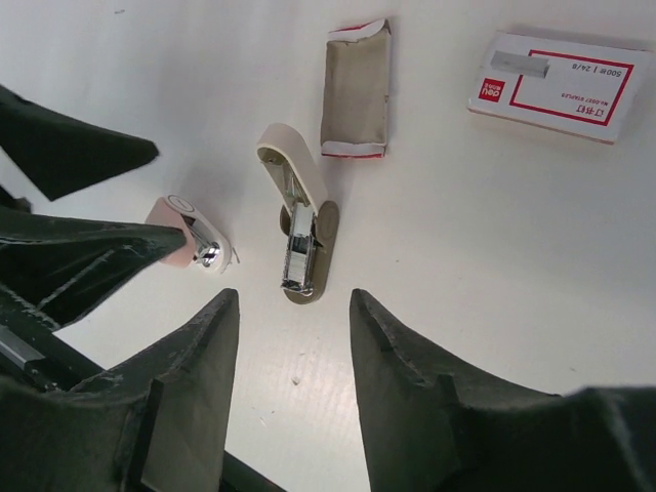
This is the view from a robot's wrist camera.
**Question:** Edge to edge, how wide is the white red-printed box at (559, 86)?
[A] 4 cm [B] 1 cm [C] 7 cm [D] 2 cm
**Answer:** A

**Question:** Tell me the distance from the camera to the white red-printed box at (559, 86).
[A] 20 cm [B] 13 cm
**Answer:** A

